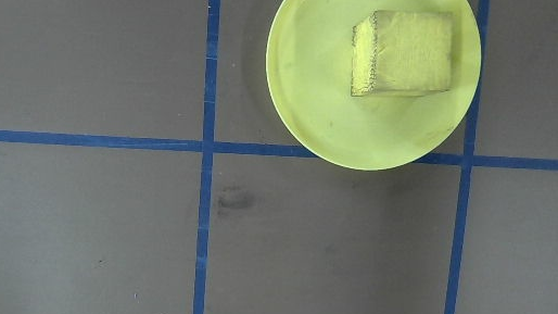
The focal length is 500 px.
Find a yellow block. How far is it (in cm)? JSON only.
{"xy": [405, 52], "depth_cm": 39.0}
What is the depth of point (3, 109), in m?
0.441
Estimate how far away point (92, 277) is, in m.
0.463
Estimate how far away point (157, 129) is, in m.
0.448
